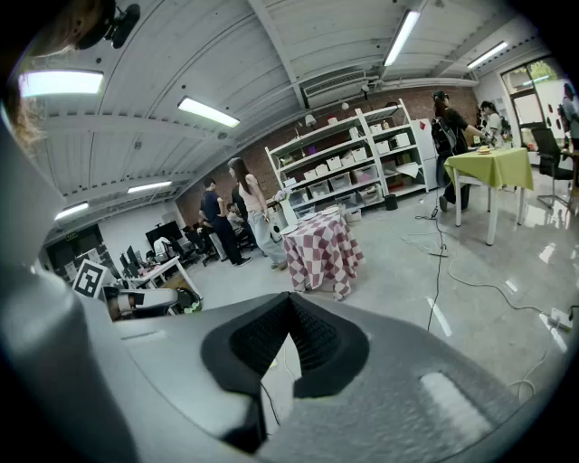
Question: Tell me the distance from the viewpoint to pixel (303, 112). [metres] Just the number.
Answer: 2.609

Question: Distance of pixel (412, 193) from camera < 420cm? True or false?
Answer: true

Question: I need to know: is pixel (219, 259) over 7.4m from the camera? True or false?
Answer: false

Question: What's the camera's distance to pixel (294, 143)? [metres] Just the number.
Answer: 2.543

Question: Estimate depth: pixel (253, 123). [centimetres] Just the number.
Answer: 287.7

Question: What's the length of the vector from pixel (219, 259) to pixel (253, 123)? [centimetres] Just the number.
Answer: 369.6

